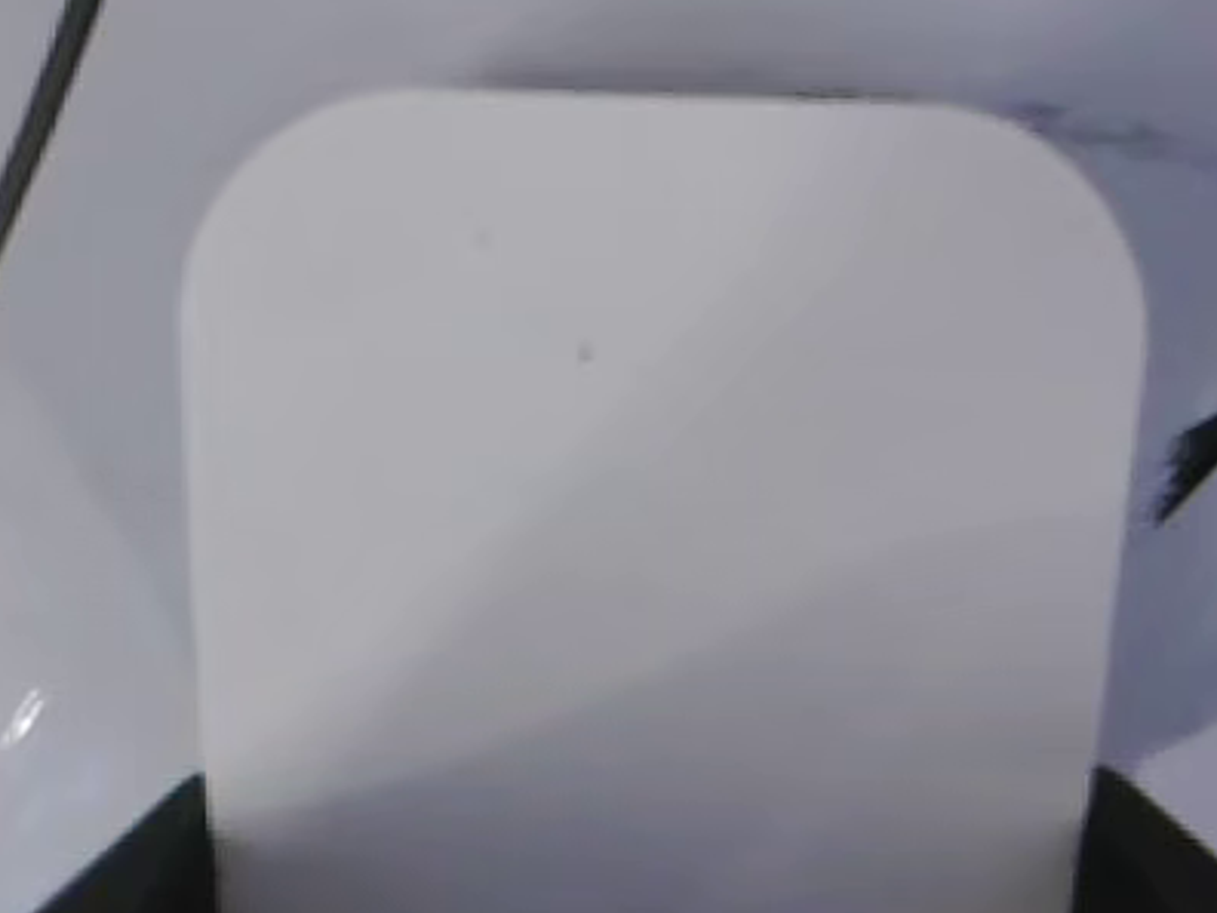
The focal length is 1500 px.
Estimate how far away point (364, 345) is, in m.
0.10
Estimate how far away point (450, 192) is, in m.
0.10
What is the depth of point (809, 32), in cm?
13.0
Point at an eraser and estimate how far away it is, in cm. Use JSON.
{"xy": [649, 484], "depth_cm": 10.0}
